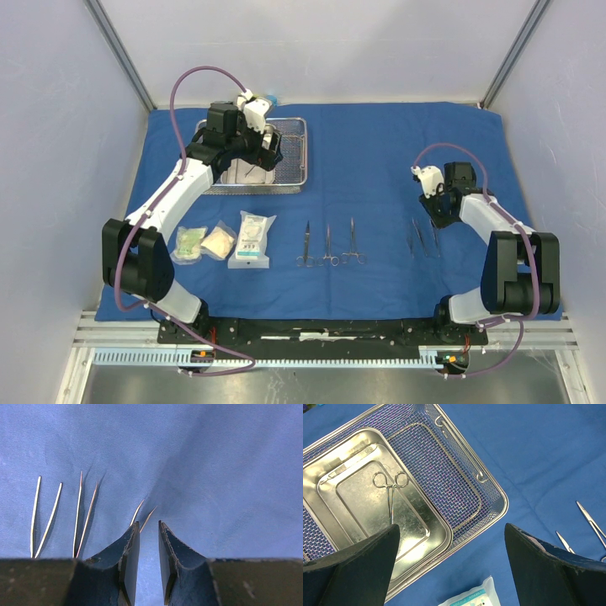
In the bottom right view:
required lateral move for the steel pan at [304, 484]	left
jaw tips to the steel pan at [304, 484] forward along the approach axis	131 mm
